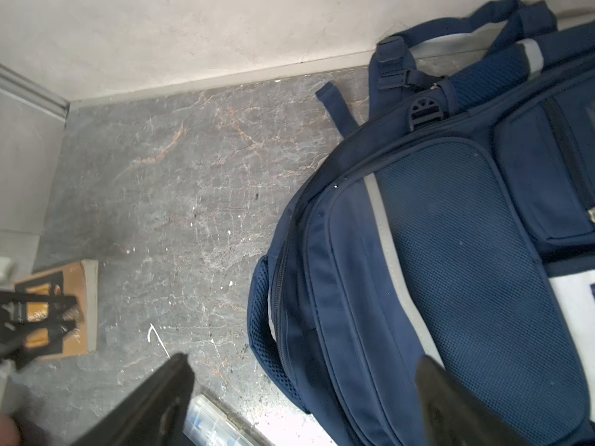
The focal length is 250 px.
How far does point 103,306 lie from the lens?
1.423ft

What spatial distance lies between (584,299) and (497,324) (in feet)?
0.20

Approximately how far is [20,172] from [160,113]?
1.232 ft

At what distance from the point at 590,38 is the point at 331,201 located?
0.25 meters

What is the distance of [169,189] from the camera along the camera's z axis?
42.2 centimetres

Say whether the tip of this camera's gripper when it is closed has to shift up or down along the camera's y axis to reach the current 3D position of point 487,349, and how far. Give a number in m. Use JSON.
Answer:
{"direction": "down", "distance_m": 0.039}

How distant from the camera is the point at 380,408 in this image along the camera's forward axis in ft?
0.64

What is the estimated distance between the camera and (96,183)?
491mm

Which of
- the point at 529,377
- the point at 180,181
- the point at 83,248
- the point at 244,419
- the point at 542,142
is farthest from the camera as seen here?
the point at 83,248

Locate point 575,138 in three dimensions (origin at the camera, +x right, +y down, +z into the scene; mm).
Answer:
(223, -64, 193)

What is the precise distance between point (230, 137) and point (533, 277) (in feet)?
1.27

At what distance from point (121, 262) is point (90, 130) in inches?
11.19

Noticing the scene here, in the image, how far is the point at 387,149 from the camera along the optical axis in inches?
9.27

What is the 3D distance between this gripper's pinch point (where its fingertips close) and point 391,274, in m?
0.13

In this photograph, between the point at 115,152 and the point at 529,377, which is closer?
the point at 529,377

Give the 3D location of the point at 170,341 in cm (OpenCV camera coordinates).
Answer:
(-18.7, 16.4, 37.5)

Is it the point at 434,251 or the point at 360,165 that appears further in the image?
the point at 360,165

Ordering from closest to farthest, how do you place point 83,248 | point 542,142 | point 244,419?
1. point 542,142
2. point 244,419
3. point 83,248

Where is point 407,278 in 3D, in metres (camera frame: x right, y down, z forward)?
(0.090, 0.043, 0.202)

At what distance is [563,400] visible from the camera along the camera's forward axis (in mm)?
172

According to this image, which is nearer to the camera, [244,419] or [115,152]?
[244,419]

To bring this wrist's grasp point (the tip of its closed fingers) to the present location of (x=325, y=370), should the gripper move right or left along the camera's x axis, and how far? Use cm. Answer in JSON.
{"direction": "right", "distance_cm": 2.4}

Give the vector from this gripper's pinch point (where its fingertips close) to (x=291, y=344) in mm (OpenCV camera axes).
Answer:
(-7, 49, 125)

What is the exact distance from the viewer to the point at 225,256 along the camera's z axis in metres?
0.36

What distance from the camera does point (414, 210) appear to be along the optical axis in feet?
0.69

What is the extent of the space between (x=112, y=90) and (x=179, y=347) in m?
0.49

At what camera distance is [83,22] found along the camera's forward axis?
0.37 metres
